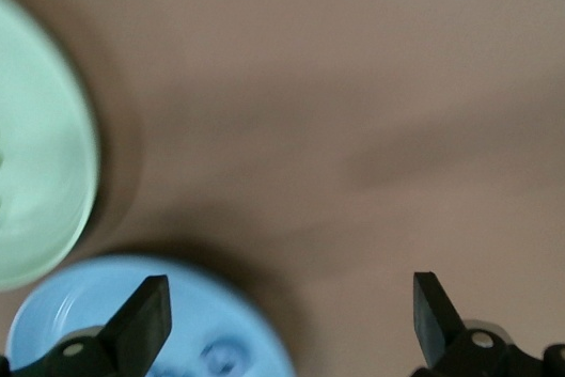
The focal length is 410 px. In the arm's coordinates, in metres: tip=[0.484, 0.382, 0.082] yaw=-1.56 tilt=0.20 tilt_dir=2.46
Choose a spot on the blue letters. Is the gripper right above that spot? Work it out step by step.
Blue letters: pixel (220, 360)
Where the gripper would land: (320, 186)
Error right in the image: about -0.071 m
Error up in the image: about -0.131 m
Image right, in the arm's axes = (cos(yaw), sin(yaw)) = (cos(-1.56), sin(-1.56)) = (0.011, -1.000)
Image up, in the arm's axes = (-sin(yaw), cos(yaw)) = (1.000, 0.011)
Move = error right * image right + error up * image up = -0.071 * (0.011, -1.000) + (-0.131) * (1.000, 0.011) = (-0.132, 0.070) m
Goal = tip + move = (0.484, 0.382) + (-0.132, 0.070) = (0.352, 0.452) m
Length of the move = sqrt((-0.132)^2 + 0.070^2) = 0.149 m
Lined up (within 0.02 m)? 0.149 >= 0.02, so no
